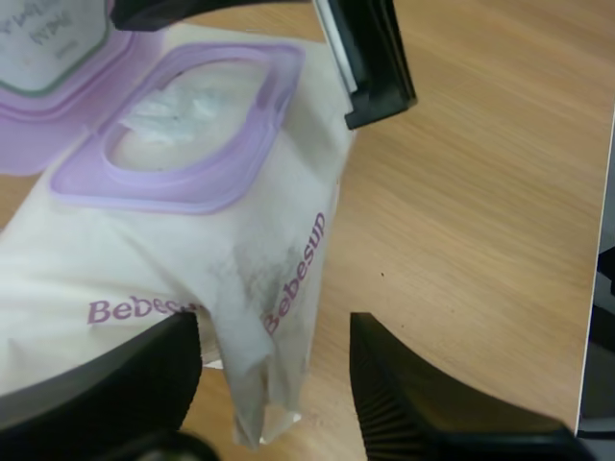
- I'd like the distance from the camera to the spot at pixel (x=455, y=399).
Options: 6.3 cm | 3.8 cm
- 6.3 cm
- the depth at the table at pixel (x=480, y=193)?
Options: 26.0 cm | 45.1 cm | 78.3 cm | 14.9 cm
- 26.0 cm
- Order the spot at pixel (x=578, y=101) and the spot at pixel (x=533, y=299) by distance to the camera: which is closest?
Options: the spot at pixel (x=533, y=299) | the spot at pixel (x=578, y=101)
- the spot at pixel (x=533, y=299)
- what depth is the spot at pixel (x=489, y=85) at
Options: 32.3 cm | 64.1 cm | 45.5 cm
- 32.3 cm
- Is the spot at pixel (x=405, y=359) out past 5 cm from the camera?
Options: No | Yes
- Yes
- Say the depth of the spot at pixel (x=473, y=182).
Options: 26.3 cm | 15.8 cm
- 26.3 cm
